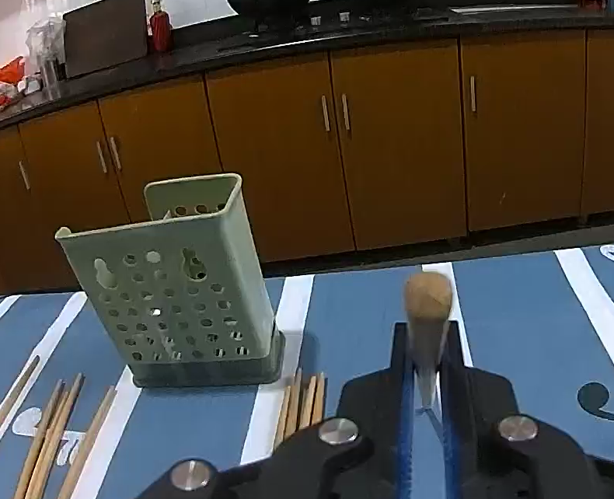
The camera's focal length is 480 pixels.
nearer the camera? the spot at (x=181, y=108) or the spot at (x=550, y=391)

The spot at (x=550, y=391)

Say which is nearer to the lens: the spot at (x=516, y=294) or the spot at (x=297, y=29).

The spot at (x=516, y=294)

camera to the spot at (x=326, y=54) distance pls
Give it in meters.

1.31 m

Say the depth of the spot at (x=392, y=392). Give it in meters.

0.09 m

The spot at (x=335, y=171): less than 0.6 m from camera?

No

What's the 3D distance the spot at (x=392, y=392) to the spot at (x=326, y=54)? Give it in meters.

1.35 m

